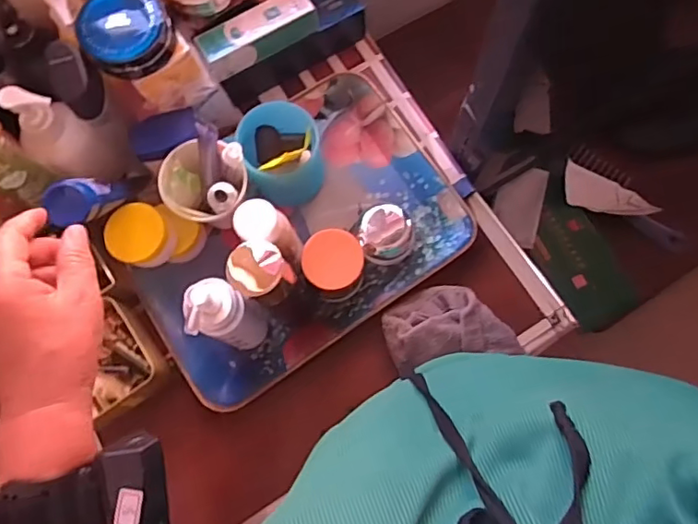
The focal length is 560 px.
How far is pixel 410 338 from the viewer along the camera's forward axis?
544mm

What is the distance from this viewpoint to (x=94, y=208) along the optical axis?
1.556 ft

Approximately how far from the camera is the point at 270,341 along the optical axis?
1.927ft

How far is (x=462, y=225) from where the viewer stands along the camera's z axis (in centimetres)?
58.6

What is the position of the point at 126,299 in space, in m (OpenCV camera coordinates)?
(-0.223, 0.035, 0.585)

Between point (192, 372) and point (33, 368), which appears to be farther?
point (192, 372)

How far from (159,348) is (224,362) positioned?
0.218 ft

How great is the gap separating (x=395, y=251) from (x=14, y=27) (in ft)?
1.309

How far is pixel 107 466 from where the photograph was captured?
34.1cm

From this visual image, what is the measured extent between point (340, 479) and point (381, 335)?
11.89 inches

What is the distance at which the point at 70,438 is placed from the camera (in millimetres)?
351

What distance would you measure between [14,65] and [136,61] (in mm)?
128

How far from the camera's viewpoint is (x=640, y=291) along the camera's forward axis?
74.5cm

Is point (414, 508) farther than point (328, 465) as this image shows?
No

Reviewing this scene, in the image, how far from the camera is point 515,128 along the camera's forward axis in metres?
0.682

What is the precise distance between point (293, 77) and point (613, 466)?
55.4cm

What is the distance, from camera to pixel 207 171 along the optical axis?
0.542 metres

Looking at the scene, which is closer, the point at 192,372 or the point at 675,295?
the point at 192,372

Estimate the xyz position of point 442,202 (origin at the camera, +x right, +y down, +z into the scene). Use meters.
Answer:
(0.104, -0.067, 0.597)

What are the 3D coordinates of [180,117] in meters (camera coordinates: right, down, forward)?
(-0.165, -0.145, 0.557)

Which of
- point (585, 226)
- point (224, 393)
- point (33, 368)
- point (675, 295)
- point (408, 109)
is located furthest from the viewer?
point (675, 295)

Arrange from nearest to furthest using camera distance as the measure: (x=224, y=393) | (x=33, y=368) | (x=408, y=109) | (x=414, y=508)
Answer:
(x=414, y=508) → (x=33, y=368) → (x=224, y=393) → (x=408, y=109)

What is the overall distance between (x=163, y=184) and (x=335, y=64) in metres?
0.258
